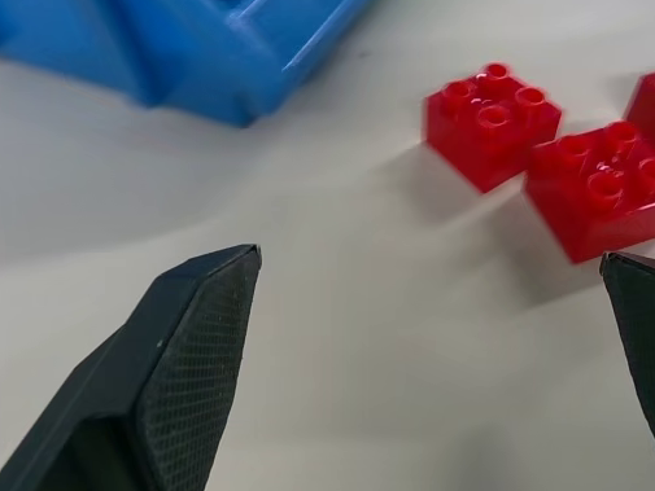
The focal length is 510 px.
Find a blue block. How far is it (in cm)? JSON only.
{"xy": [201, 17], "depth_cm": 14.6}
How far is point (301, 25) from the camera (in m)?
0.170
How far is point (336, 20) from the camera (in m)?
0.181
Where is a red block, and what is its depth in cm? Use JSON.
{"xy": [487, 121], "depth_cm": 15.8}
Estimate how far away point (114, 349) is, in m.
0.063
